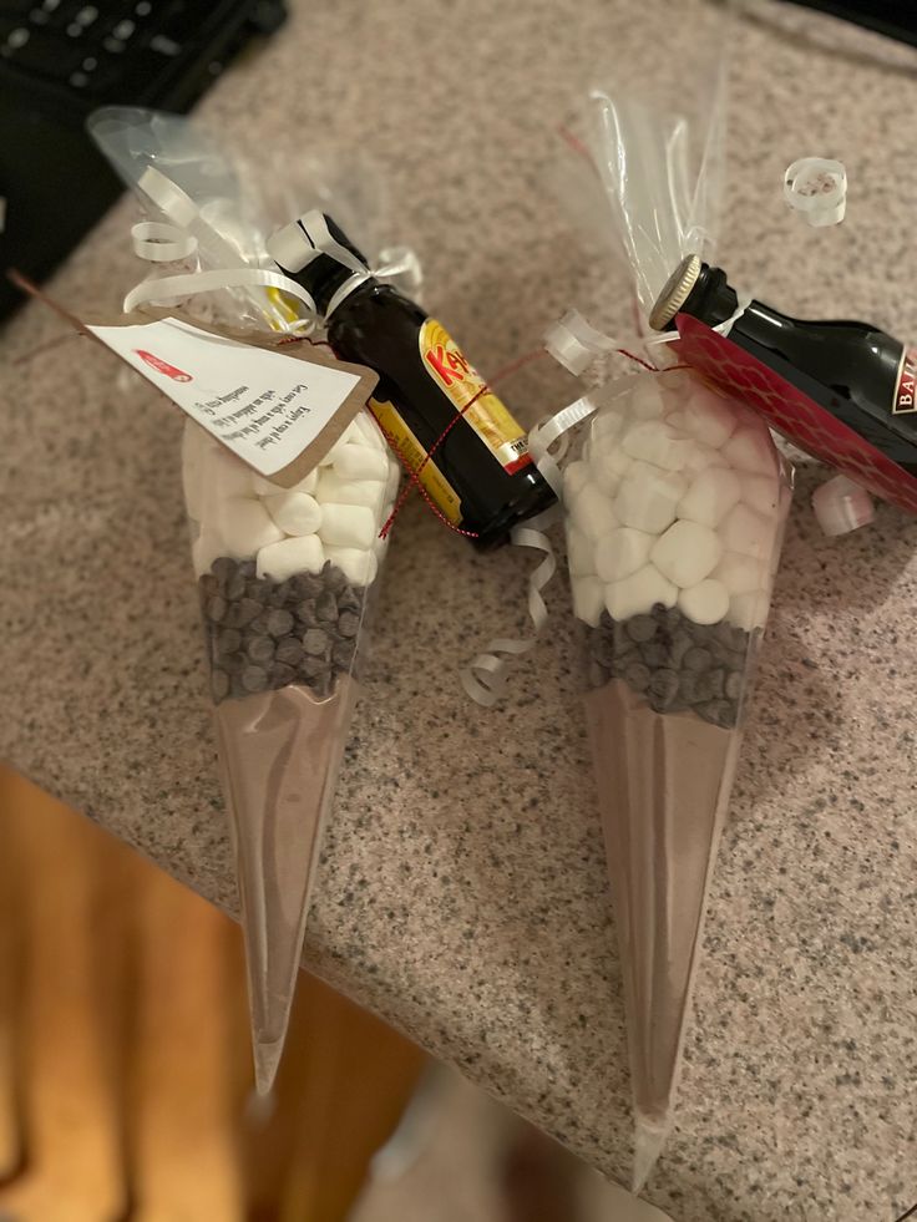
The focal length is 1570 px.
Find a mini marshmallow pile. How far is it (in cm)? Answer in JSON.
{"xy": [673, 506], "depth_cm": 40.7}
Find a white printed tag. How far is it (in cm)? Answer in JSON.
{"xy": [241, 388], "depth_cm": 39.3}
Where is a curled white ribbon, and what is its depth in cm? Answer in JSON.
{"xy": [528, 535], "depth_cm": 43.6}
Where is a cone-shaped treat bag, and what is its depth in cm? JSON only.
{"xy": [665, 556], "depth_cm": 40.4}
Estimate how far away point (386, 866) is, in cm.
42.4
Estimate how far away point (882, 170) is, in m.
0.502
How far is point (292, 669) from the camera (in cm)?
41.4
